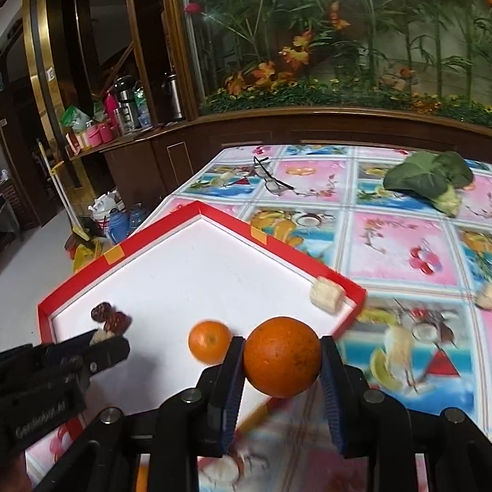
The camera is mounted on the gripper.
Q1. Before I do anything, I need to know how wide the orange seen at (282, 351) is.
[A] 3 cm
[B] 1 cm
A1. A

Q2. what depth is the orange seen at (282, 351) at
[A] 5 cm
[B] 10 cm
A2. B

